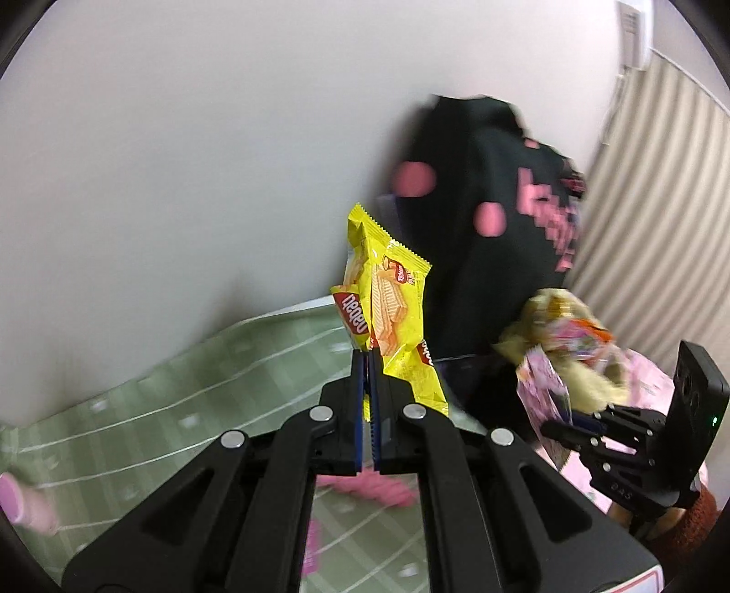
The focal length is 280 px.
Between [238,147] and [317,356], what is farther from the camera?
[317,356]

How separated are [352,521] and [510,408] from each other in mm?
298

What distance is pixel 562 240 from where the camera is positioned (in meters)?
0.456

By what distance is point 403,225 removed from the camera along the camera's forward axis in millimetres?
279

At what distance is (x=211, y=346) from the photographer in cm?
24.8

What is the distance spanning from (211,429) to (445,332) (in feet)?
0.918

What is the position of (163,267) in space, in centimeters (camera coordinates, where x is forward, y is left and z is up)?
(18.4, 15.9, 2.0)

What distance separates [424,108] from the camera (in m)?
0.246

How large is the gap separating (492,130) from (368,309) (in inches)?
11.11

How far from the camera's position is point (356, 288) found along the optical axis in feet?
0.444

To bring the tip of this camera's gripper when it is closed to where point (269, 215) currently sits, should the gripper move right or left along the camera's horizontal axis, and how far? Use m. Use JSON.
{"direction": "left", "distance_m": 0.079}

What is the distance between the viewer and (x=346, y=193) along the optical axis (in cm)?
26.4

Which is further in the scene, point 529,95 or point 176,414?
point 529,95

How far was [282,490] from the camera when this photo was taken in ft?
0.165

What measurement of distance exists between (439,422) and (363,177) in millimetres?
245

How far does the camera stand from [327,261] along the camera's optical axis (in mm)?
308

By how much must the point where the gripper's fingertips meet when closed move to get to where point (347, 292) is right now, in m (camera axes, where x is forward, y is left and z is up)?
(0.005, 0.007, 0.035)

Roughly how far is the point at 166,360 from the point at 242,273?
127mm

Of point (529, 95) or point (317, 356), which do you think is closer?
point (317, 356)

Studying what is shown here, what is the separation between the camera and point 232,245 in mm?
219

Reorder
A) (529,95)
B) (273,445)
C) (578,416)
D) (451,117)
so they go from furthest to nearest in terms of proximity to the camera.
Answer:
(529,95)
(451,117)
(578,416)
(273,445)

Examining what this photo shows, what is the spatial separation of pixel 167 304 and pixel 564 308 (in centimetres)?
54.3

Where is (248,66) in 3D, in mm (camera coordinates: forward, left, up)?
(131, 76, 151)

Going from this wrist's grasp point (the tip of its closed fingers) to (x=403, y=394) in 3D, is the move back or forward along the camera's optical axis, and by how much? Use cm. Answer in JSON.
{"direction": "back", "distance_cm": 4.0}

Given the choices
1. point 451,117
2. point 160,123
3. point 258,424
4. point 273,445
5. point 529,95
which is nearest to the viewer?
point 273,445

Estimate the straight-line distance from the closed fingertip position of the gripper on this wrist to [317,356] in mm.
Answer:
160

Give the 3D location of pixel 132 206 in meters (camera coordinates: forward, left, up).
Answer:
(0.139, 0.159, 0.059)
